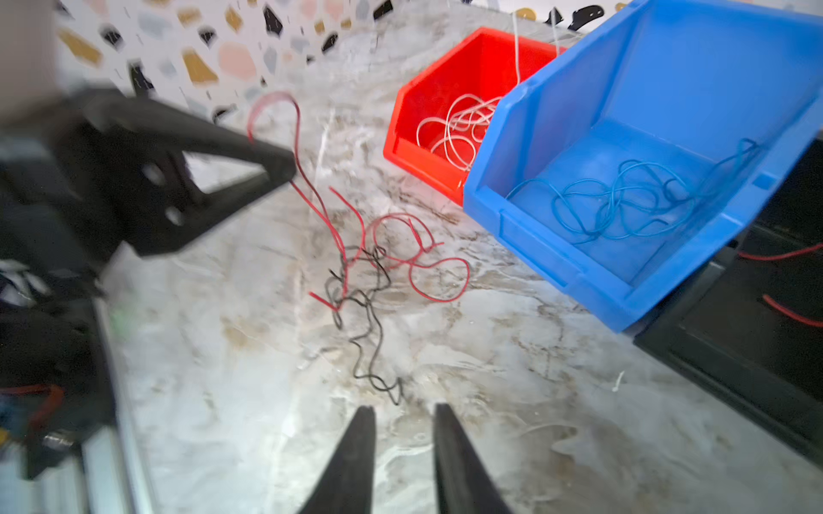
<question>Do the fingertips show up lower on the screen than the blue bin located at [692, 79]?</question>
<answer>yes</answer>
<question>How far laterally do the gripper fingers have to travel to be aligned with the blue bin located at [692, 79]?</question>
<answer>right 26.4 cm</answer>
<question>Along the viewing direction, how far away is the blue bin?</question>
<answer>26.6 cm</answer>
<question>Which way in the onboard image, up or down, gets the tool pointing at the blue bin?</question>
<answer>up</answer>
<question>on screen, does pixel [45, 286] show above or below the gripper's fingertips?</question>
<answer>above</answer>
